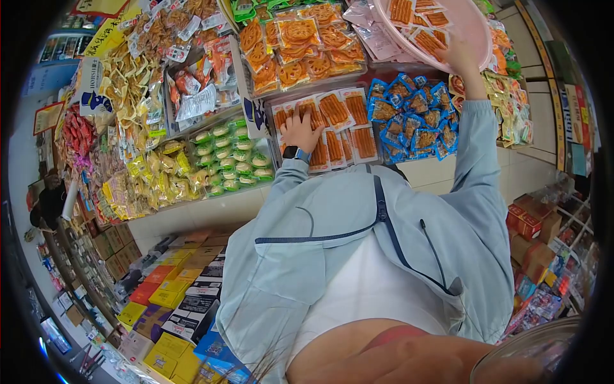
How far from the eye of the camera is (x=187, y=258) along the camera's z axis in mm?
1261

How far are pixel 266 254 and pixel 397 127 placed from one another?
483mm

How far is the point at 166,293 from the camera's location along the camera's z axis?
81.7cm

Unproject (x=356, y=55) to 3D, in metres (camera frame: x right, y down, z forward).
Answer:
(0.122, -0.331, 0.365)

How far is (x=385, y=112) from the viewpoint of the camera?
1.589 feet

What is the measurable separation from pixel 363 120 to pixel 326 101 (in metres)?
0.118

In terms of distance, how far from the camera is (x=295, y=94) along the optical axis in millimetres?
525

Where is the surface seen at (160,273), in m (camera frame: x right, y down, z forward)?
(-1.024, 0.545, 1.046)

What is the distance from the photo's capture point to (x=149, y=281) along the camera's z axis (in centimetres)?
94.8

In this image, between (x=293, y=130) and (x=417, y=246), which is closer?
(x=417, y=246)

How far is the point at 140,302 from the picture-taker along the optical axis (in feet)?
2.453

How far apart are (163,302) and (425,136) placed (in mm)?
1370

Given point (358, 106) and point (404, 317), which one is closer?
point (404, 317)

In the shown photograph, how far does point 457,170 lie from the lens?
0.303 meters

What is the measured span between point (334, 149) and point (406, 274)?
433mm

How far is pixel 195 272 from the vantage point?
1.117 m

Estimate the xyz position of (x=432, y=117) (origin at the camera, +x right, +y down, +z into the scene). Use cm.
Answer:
(37.1, -23.0, 45.3)

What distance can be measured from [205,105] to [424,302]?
0.612 meters

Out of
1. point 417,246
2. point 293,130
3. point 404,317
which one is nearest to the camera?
point 404,317

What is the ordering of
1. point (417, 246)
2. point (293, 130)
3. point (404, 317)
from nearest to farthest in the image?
1. point (404, 317)
2. point (417, 246)
3. point (293, 130)

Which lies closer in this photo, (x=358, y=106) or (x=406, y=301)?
(x=406, y=301)

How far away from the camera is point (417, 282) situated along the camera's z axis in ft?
0.527

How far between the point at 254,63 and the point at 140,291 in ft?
4.596
